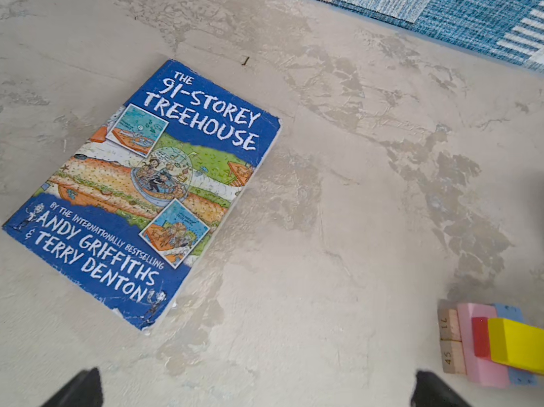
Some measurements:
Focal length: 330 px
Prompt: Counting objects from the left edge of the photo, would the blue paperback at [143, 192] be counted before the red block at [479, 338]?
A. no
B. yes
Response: B.

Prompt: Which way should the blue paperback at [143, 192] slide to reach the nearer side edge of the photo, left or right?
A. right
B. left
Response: B.

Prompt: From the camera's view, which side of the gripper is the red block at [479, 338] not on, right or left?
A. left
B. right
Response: A.

